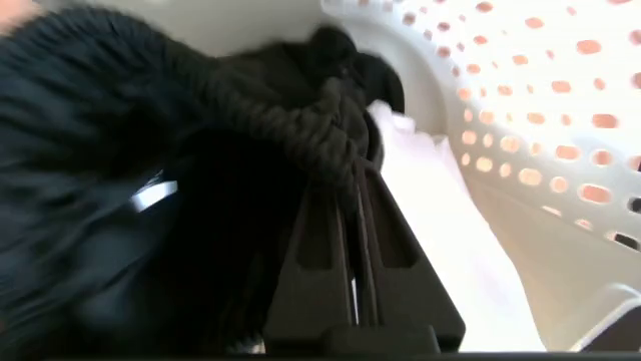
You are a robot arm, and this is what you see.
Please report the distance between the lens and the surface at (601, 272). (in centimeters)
About 26.9 centimeters.

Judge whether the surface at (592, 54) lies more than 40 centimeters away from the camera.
No.

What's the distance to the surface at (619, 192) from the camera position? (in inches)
About 10.7 inches.

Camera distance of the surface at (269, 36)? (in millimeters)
About 431 millimeters.

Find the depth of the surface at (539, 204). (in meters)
About 0.334 meters.

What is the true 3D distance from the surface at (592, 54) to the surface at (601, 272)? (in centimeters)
About 17.8 centimeters.

